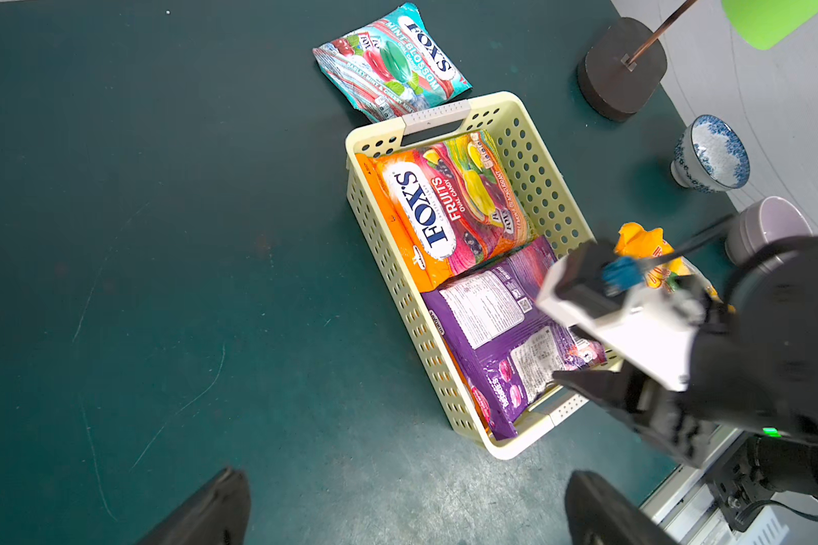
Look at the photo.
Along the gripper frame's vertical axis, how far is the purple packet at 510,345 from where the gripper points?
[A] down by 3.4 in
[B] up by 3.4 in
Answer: A
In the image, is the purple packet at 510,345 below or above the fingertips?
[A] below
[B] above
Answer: B
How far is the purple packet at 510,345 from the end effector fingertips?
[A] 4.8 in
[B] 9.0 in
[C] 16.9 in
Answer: B
